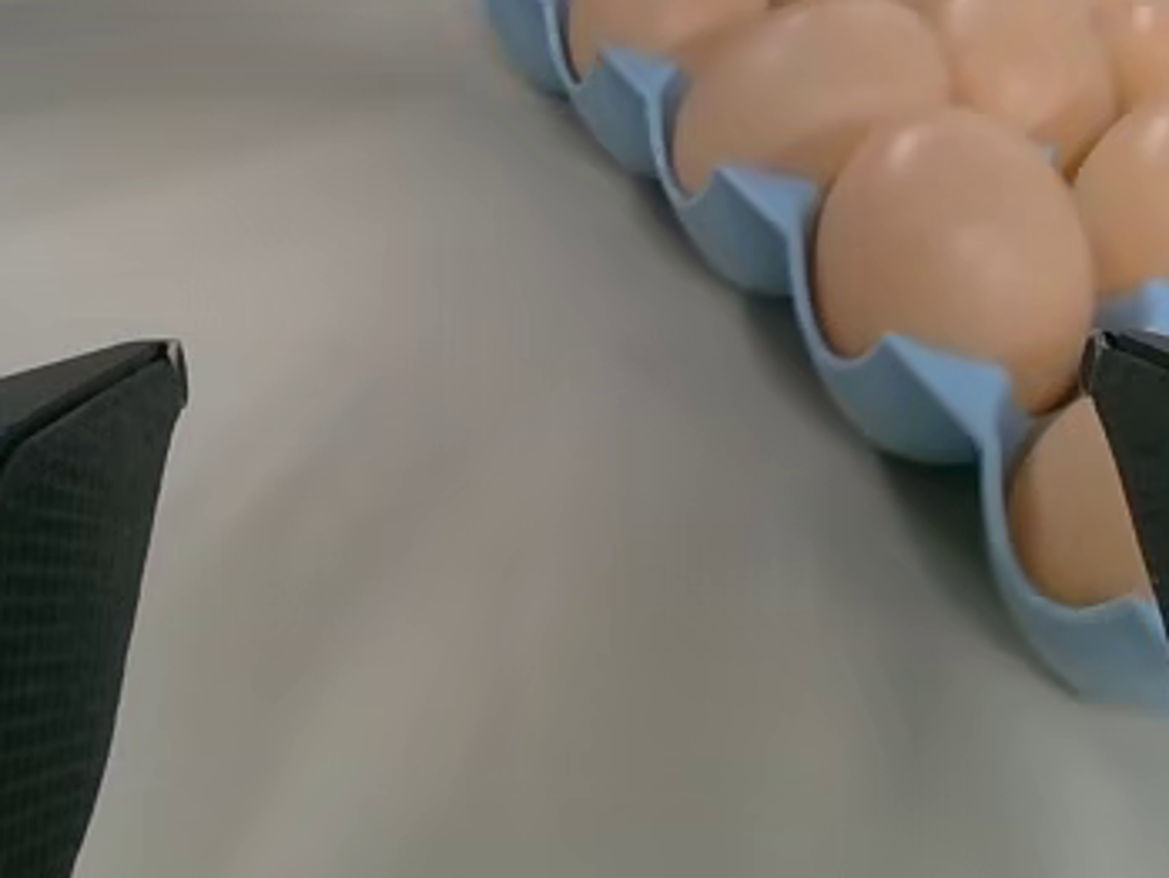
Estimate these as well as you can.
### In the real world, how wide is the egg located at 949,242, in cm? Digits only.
4.1

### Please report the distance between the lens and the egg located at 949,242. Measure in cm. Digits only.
18.6

